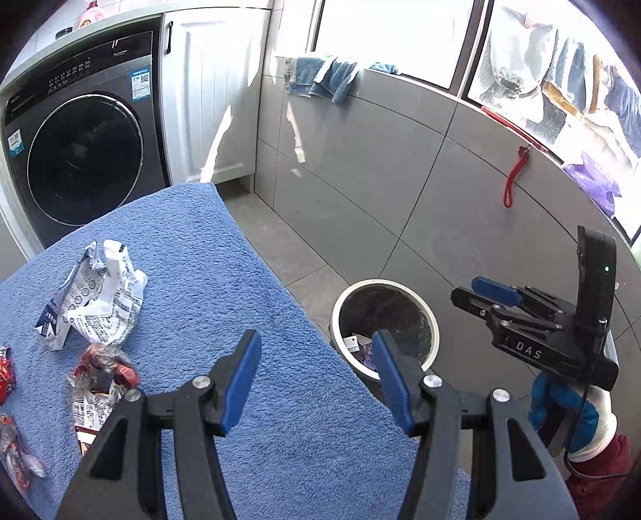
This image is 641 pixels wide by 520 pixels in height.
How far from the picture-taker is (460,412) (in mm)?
62

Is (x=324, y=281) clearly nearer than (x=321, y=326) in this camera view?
No

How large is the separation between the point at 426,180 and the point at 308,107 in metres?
0.45

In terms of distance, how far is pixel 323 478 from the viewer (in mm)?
147

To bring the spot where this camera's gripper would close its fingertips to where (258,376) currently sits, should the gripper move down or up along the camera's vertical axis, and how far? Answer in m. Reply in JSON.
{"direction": "down", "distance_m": 0.060}

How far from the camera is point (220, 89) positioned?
68.7cm

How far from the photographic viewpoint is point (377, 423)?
0.604ft

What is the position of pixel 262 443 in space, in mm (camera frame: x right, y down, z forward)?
(-45, 142, 161)

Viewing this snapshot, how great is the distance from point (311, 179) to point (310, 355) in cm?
71.0

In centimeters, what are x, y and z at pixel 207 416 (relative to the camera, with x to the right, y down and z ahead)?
(-3.5, 4.6, 6.2)

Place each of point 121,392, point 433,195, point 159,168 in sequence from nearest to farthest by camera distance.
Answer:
point 121,392, point 433,195, point 159,168

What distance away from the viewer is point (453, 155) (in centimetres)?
41.3

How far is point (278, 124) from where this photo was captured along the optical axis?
814 millimetres

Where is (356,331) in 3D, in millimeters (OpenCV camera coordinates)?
(115, 178, 693)

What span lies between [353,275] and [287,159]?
50.2 cm

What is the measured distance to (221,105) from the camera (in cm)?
74.3

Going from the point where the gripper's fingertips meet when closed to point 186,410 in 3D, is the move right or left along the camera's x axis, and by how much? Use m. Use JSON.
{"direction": "left", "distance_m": 0.040}

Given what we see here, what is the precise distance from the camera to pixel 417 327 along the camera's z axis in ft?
1.81

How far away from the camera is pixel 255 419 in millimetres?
174

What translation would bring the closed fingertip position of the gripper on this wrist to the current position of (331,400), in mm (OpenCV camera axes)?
(12, 80, 64)

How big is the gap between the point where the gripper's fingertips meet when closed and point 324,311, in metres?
0.69

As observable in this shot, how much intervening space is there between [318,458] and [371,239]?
0.63 metres

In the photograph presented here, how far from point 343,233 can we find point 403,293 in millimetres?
318

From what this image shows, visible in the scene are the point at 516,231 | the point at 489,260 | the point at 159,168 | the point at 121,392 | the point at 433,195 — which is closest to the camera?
the point at 121,392

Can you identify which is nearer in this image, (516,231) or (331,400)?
(331,400)

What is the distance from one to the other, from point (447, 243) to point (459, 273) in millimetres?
79

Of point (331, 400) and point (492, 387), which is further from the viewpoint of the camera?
point (492, 387)
